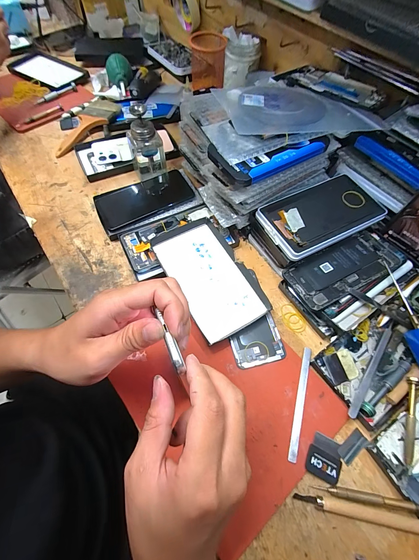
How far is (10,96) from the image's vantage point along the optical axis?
0.59 meters

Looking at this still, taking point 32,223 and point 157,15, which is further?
point 157,15

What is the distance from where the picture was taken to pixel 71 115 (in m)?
0.57

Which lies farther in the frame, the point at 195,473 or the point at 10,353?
the point at 10,353

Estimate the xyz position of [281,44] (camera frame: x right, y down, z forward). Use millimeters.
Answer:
(130, -423, 460)

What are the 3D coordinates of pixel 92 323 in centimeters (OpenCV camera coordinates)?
(-9.1, 3.4, 19.9)

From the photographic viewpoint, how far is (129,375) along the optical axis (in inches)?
12.57

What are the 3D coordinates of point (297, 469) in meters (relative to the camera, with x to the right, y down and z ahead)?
(0.095, 0.204, 0.277)

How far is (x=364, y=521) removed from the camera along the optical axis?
0.852ft

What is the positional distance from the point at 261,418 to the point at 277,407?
24mm

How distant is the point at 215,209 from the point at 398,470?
40.1 centimetres

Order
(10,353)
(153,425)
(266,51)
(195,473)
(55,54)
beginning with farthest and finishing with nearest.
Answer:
1. (55,54)
2. (266,51)
3. (10,353)
4. (153,425)
5. (195,473)

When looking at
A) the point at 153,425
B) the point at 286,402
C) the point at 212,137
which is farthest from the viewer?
the point at 212,137

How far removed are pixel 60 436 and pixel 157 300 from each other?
281 mm

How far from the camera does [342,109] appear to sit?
1.205 ft

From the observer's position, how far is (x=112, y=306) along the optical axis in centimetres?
20.0

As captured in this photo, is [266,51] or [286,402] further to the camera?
[266,51]

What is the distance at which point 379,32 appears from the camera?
1.051 feet

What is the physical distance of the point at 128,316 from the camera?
0.21 meters

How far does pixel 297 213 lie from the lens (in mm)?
389

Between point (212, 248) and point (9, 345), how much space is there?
10.84 inches

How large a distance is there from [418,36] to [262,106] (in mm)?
180

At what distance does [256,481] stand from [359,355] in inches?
7.90
